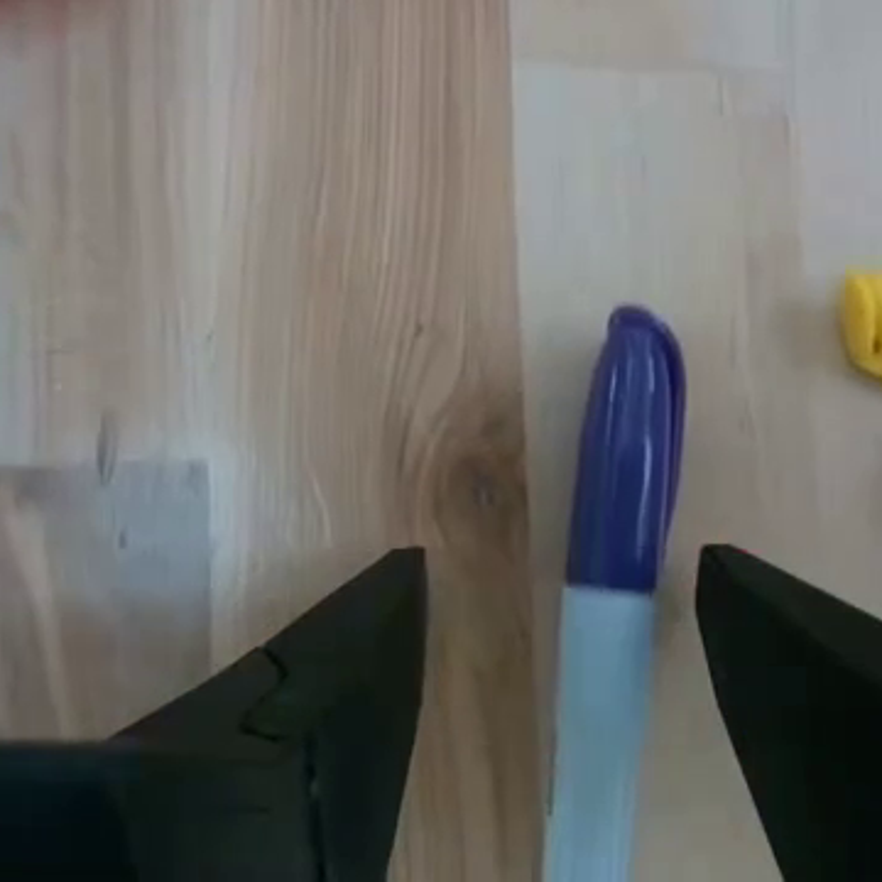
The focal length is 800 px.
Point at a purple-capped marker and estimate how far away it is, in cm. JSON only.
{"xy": [630, 439], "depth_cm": 10.4}
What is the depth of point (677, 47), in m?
0.122
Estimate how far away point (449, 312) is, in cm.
11.3
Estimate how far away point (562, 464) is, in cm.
11.3
